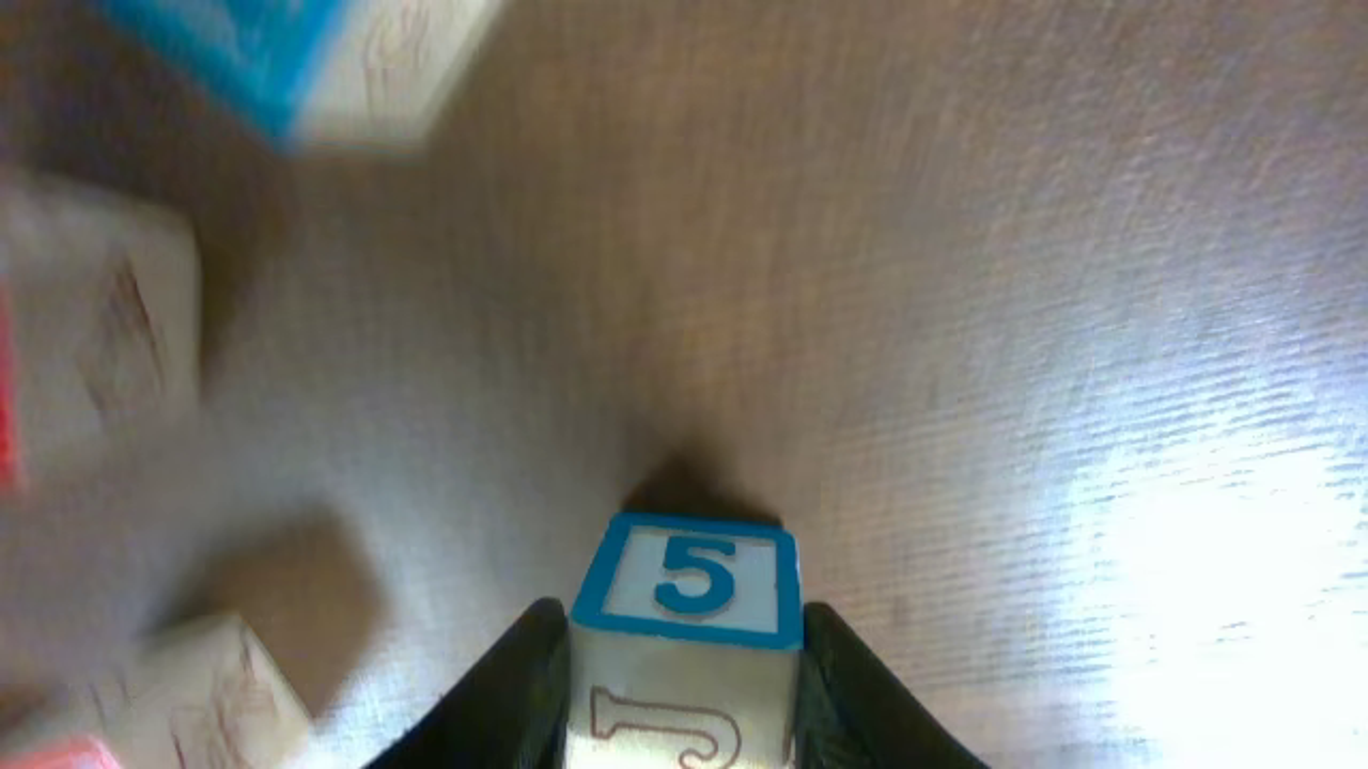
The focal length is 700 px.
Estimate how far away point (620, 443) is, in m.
0.111
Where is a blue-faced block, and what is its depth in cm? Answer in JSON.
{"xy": [687, 616], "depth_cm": 8.6}
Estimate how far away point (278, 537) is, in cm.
12.3
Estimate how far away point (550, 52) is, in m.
0.095
